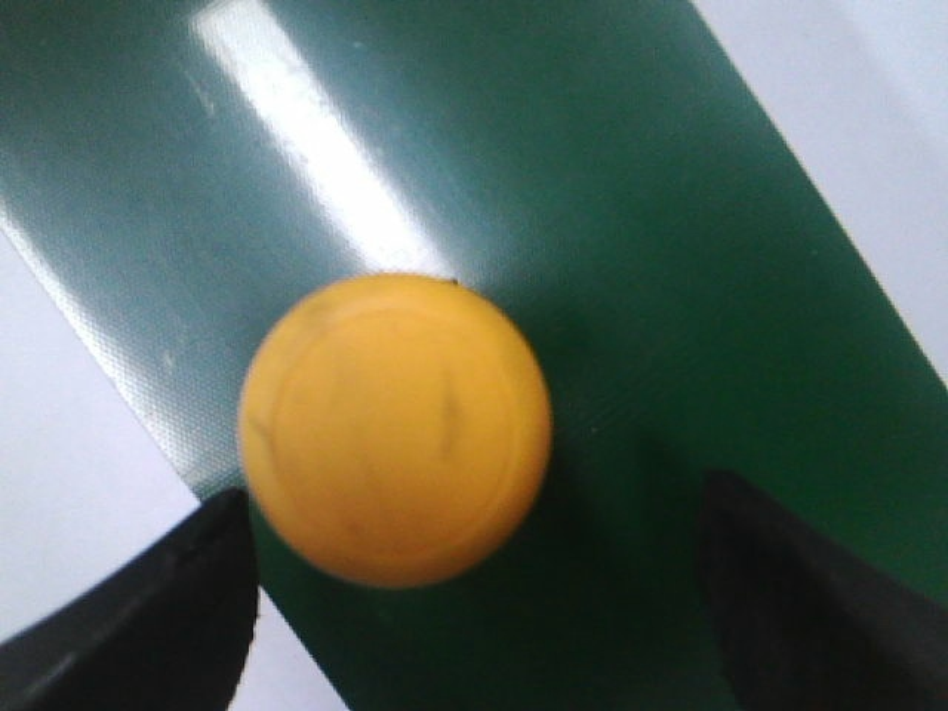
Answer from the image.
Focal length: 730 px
<question>Relative to the gripper, where exactly is the yellow button at 396,400: left/right, above/below, ahead/behind (millimeters)? Reply in plain English.</question>
<answer>Measured from the fingertips in the gripper frame, the yellow button at 396,400 lies 14 mm left, 25 mm up and 2 mm back.</answer>
